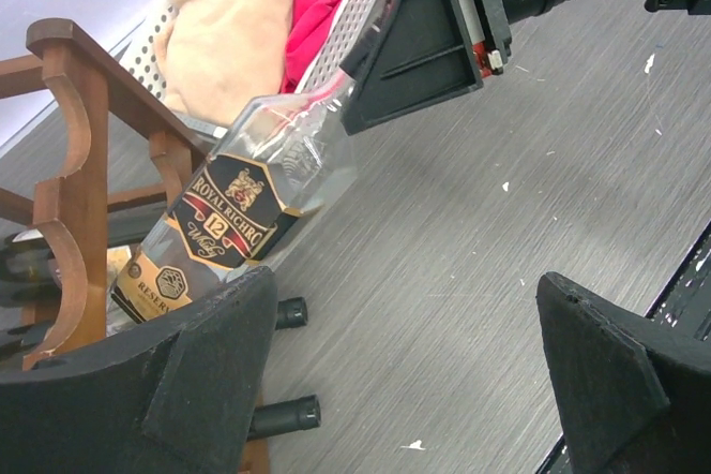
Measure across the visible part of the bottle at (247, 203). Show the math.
Physical size ≈ 6.2 cm
Edges: (203, 165), (288, 238)
Size in pixels = √((288 − 203)² + (238 − 165)²) = 112 px
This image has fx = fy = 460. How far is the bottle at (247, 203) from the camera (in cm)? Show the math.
Depth = focal length × physical size ÷ size in pixels = 460 × 6.2 ÷ 112 = 25.5 cm
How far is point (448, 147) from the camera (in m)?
0.532
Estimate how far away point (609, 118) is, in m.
0.528
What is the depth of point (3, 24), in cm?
52.0
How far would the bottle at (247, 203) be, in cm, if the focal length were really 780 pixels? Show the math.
Depth = focal length × physical size ÷ size in pixels = 780 × 6.2 ÷ 112 = 43.2 cm
